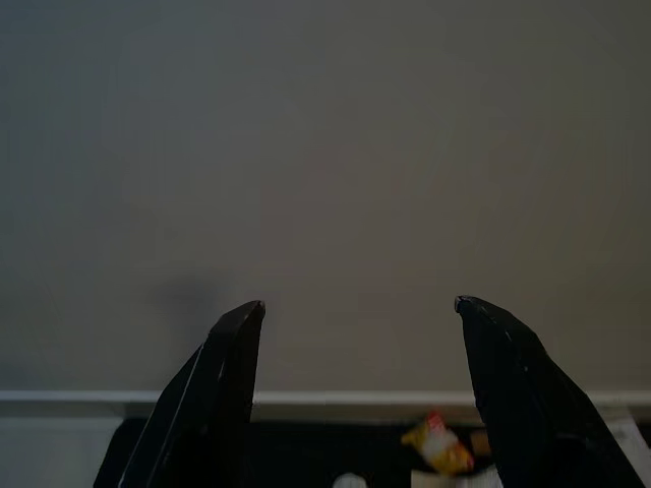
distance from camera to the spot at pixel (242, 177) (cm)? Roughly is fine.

34 cm

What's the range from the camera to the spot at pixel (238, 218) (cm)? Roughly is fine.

38 cm

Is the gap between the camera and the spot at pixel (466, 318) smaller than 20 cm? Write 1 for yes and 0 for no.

1

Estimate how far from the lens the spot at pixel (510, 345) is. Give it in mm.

85 mm

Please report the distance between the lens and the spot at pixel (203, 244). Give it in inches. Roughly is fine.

16 in

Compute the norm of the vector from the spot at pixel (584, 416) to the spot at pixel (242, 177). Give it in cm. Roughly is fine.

31 cm

